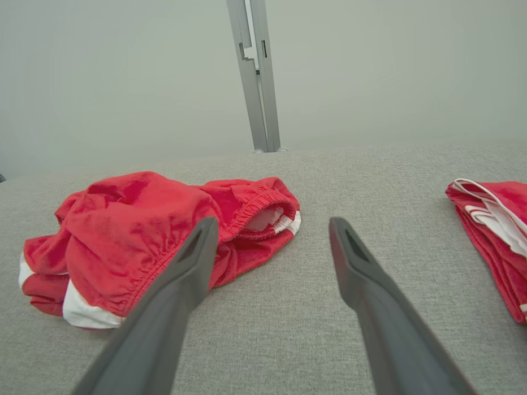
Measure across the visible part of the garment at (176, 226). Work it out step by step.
True size ≈ 24.1 cm
Opposite edges: (21, 288), (284, 184)
Size in pixels = √((284 - 21)² + (288 - 184)²) = 283 px
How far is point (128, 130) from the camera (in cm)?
81.1
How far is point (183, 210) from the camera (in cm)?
21.7
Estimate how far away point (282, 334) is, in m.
0.20
